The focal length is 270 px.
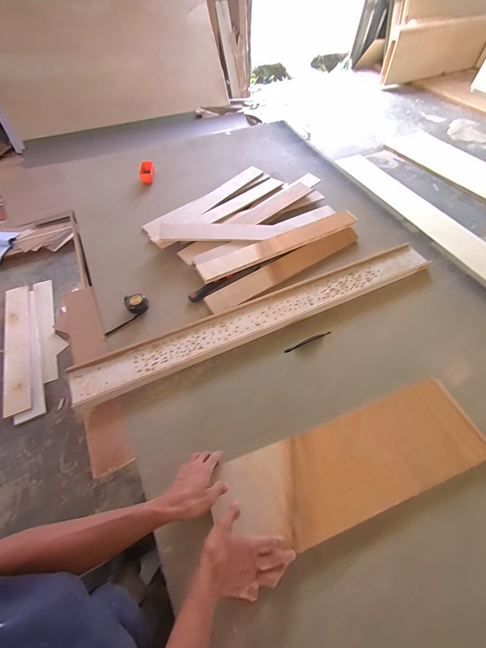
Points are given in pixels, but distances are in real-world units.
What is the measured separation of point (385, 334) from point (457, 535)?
458mm

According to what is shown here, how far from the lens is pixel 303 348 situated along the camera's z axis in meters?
0.77

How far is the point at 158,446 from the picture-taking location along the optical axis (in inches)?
24.31

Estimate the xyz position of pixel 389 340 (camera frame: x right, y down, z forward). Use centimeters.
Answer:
(41.5, 4.7, 77.4)

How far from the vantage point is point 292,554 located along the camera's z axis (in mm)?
509

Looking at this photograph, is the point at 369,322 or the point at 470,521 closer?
the point at 470,521

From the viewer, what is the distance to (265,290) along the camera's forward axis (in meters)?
0.88

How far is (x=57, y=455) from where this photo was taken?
132.7 centimetres

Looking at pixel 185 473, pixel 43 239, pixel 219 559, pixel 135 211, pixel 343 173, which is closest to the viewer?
pixel 219 559

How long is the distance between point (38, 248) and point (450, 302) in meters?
2.53

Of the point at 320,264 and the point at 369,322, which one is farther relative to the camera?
the point at 320,264

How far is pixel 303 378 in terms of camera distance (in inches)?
28.43

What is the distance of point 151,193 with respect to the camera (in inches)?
45.84

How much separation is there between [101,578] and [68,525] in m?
0.19

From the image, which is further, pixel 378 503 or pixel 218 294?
pixel 218 294

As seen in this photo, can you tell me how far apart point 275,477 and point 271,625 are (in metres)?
0.22

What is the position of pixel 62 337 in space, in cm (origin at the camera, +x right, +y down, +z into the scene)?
(-110.1, 8.0, 167.4)

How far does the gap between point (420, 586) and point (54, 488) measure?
143.3 cm

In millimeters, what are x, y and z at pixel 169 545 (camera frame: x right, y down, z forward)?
(-142, 429, 530)

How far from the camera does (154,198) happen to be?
1143 mm

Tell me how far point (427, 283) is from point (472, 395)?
373 millimetres

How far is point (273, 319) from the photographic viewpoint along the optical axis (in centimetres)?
81.0

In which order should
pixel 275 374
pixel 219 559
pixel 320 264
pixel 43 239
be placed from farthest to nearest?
pixel 43 239
pixel 320 264
pixel 275 374
pixel 219 559
